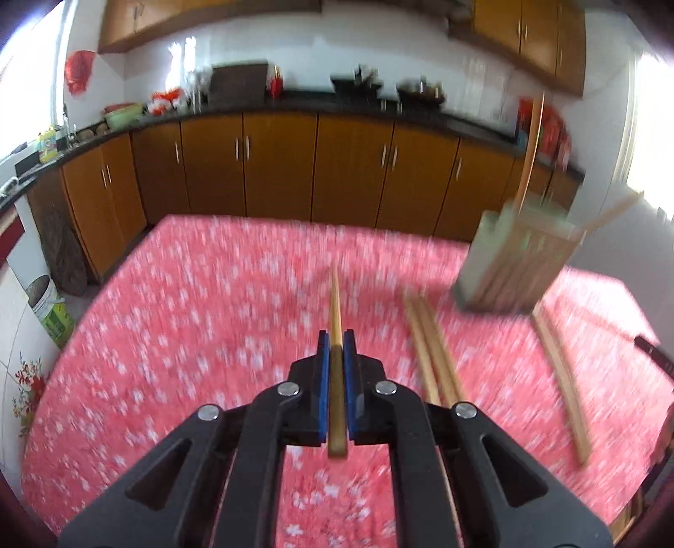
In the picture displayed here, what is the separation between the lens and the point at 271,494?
4.0cm

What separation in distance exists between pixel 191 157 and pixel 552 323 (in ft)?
5.231

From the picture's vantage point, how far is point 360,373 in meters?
0.088

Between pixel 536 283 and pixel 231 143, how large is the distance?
1.372 m

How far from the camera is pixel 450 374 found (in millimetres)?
218

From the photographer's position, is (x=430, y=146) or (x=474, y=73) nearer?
(x=430, y=146)

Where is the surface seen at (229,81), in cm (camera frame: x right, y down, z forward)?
(-71.8, -130.2, 127.5)

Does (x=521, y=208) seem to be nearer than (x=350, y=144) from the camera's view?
Yes

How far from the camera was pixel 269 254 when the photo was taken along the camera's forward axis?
0.333 metres

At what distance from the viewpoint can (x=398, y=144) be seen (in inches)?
46.40

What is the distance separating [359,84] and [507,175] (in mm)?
1017

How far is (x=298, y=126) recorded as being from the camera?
110.9 centimetres

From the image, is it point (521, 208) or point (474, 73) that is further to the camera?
point (474, 73)

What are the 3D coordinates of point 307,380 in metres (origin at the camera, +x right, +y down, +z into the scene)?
(-0.010, 0.036, 0.084)

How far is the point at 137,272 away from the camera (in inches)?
10.74

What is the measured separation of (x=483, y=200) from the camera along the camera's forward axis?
136.6 cm

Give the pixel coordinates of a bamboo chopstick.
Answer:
[334, 303]

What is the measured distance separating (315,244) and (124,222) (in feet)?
4.895
